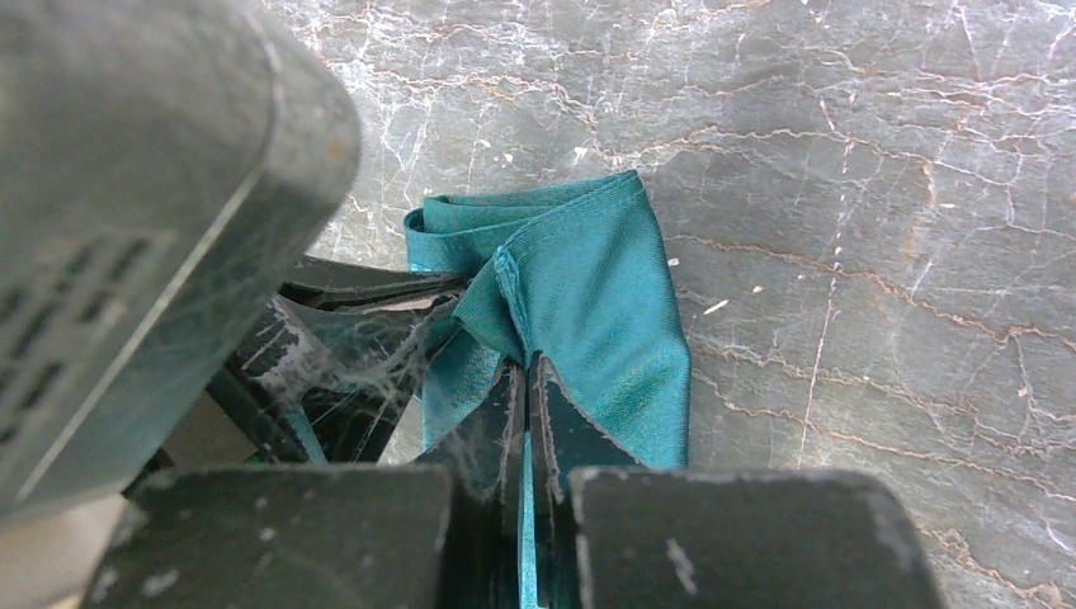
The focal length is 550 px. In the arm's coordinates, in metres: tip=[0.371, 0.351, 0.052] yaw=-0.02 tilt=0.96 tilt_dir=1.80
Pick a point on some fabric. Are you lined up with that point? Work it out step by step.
Fabric: at (558, 248)
Where the gripper would land if lowered straight down: (529, 368)
Offset right in the picture ≈ 0.008 m
Offset up in the picture ≈ 0.033 m
Picture right, in the arm's axes = (cos(yaw), sin(yaw)) = (cos(-0.02), sin(-0.02)) = (1.000, -0.020)
Picture up, in the arm's axes = (-sin(yaw), cos(yaw)) = (0.020, 1.000)
Move = offset right × picture right + offset up × picture up = 0.008 × (1.000, -0.020) + 0.033 × (0.020, 1.000) = (0.009, 0.033) m
New position = tip + move = (0.371, 0.351) + (0.009, 0.033) = (0.380, 0.384) m
Length of the move = √(0.009² + 0.033²) = 0.034 m
Lined up (within 0.02 m)? 0.034 ≥ 0.02, so no
